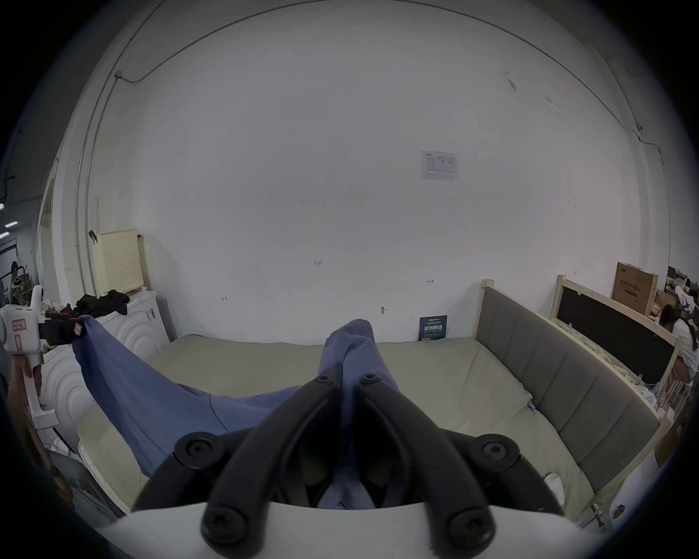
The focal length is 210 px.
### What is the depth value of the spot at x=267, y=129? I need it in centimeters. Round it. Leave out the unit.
90

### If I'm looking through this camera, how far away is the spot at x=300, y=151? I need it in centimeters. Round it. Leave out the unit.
94

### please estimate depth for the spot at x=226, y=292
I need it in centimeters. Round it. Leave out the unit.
114

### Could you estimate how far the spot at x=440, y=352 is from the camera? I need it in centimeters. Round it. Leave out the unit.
97

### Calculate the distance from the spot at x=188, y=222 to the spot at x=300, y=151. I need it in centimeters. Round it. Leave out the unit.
85

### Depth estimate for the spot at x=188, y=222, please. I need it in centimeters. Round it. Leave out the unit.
104

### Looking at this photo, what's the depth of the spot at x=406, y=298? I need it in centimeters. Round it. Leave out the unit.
112

